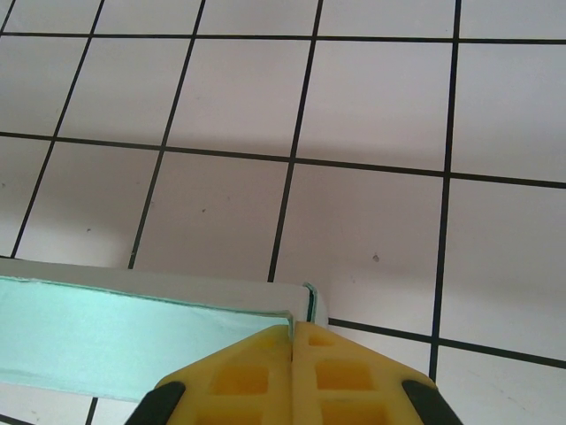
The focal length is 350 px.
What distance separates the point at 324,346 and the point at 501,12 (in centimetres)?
27.5

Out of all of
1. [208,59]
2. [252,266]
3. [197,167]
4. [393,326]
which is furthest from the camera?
[208,59]

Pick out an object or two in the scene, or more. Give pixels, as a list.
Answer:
- paper box [115,341]

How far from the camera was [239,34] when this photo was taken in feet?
0.905

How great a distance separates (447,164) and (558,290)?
0.304ft

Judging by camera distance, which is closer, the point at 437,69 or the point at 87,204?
the point at 437,69

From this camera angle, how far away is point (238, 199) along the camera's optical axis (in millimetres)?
240

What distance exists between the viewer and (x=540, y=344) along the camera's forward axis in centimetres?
18.6

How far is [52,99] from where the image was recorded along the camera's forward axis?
0.966ft

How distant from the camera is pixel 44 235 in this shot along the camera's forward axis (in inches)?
10.27

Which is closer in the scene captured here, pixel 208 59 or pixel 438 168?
pixel 438 168

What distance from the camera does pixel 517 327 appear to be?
0.624 ft

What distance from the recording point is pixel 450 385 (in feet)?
0.619

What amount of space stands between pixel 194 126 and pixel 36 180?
0.446ft

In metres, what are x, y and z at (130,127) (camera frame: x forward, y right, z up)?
(0.272, -0.119, 0.070)

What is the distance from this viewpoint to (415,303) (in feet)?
0.665

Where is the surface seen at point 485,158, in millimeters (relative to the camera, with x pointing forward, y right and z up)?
(217, 127, 36)

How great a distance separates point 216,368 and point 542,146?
236 mm
